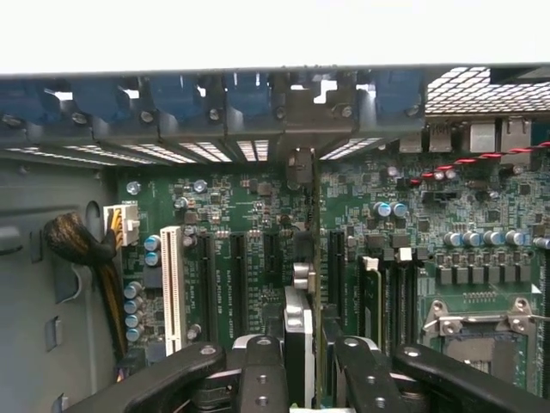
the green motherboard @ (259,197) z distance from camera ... 21.4cm
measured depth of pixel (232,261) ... 21.1cm
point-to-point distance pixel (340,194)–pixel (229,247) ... 7.8cm
